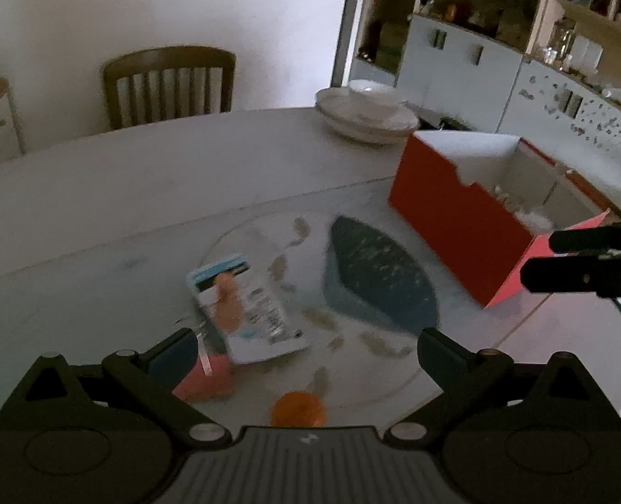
Which of pixel (x=423, y=17) or pixel (x=267, y=196) is the shorter distance from the camera?
Answer: pixel (x=267, y=196)
Find the depth of pixel (x=435, y=343).
Answer: 0.115 meters
More than 0.3 meters between the camera and the table at (x=83, y=182)?
Answer: yes
